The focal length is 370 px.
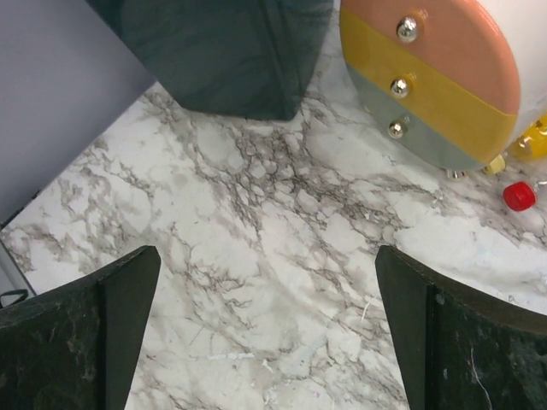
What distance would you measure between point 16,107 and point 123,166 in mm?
178

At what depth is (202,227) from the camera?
53.6 cm

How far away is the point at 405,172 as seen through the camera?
49.2 cm

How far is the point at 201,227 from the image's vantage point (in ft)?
1.762

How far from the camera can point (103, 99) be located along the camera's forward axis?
67.4cm

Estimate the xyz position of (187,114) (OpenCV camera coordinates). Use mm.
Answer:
(-145, -153, 632)

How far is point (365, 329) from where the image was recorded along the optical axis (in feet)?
1.403

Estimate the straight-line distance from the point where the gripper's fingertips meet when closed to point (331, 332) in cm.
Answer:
32.3

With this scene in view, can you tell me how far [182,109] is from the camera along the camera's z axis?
2.098 ft

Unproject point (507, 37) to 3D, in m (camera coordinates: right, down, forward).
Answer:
(0.173, -0.124, 0.268)

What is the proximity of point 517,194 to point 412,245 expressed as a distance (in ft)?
0.419

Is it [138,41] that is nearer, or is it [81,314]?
[81,314]

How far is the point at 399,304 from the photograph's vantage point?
0.121 m

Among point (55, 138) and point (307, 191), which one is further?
point (55, 138)

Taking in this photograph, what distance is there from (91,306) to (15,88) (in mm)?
615

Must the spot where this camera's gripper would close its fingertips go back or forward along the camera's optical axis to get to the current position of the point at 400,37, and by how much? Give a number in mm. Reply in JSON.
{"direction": "forward", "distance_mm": 174}

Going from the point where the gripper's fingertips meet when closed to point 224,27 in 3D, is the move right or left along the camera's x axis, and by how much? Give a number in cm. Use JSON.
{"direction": "left", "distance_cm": 5.0}

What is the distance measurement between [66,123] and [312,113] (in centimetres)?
42.9

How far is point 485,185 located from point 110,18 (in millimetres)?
501

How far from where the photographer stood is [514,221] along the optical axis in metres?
0.432

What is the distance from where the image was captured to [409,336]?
0.112 meters

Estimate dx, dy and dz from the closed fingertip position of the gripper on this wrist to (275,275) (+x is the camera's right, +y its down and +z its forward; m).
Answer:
(0.006, 0.072, 0.331)

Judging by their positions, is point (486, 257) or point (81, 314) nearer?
point (81, 314)

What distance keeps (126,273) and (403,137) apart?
1.402 ft

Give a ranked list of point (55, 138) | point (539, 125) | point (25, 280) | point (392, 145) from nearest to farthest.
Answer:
point (539, 125), point (392, 145), point (25, 280), point (55, 138)

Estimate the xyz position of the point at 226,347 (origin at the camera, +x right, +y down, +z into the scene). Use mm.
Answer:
(-59, 177, 460)

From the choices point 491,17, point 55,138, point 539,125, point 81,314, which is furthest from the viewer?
point 55,138
